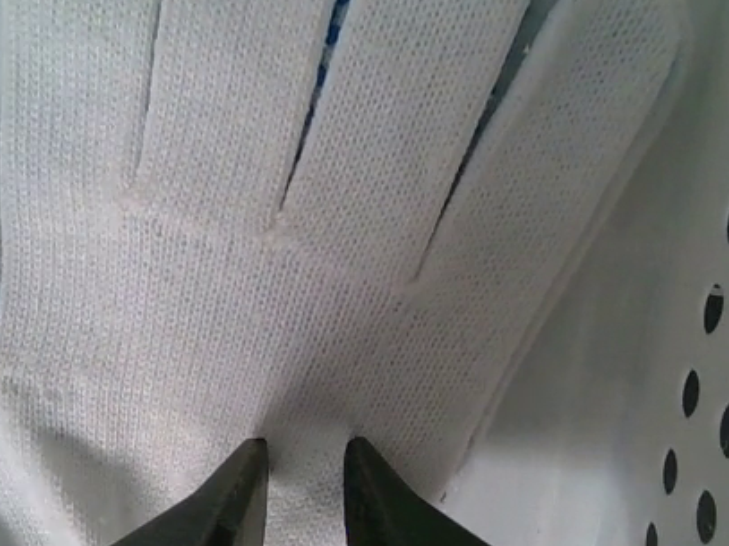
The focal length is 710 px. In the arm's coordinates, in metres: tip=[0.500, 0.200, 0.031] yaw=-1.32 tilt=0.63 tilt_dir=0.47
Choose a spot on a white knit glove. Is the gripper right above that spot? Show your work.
White knit glove: at (231, 265)
Going straight down, the gripper lands at: (306, 454)
Error right in the picture ~ -0.012 m
Error up in the picture ~ 0.040 m
Picture right, in the arm's axes = (cos(yaw), sin(yaw)) = (cos(-1.32), sin(-1.32)) = (0.248, -0.969)
Picture up, in the arm's axes = (-sin(yaw), cos(yaw)) = (0.969, 0.248)
Move = error right * picture right + error up * picture up = -0.012 * (0.248, -0.969) + 0.040 * (0.969, 0.248) = (0.036, 0.022) m
Goal = tip + move = (0.500, 0.200) + (0.036, 0.022) = (0.536, 0.222) m
Length of the move = sqrt(0.036**2 + 0.022**2) = 0.042 m
Lined up (within 0.02 m)? 0.042 >= 0.02, so no
